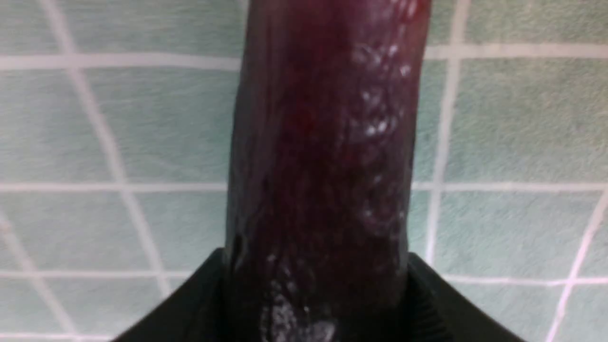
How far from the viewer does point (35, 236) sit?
146 millimetres

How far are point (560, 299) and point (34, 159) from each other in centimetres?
17.4

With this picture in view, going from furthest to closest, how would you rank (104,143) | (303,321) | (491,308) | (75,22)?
(491,308)
(104,143)
(75,22)
(303,321)

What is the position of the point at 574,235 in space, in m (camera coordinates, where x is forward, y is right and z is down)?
(0.130, 0.081, 0.018)

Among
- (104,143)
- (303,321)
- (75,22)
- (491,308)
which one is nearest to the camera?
(303,321)

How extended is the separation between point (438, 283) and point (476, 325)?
16mm

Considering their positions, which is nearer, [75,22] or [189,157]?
[75,22]

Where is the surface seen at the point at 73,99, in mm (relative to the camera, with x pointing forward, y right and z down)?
(114, -61, -20)

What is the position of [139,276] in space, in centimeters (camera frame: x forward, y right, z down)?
(15.5, -6.0, 3.6)

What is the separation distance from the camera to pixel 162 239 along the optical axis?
143mm

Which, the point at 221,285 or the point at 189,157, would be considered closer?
the point at 221,285

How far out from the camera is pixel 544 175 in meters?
0.12

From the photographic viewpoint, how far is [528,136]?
11.2 cm

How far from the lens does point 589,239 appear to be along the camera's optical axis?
130mm

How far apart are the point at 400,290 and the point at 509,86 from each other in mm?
57

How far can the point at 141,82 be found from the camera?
110 mm

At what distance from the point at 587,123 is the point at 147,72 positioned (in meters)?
0.11

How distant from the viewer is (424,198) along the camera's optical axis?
0.13 metres

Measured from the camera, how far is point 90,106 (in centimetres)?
11.5

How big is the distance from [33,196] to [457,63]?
13.1 centimetres

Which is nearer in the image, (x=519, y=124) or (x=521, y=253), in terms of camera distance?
(x=519, y=124)

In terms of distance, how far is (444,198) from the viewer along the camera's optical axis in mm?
125

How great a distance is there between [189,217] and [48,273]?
65 millimetres
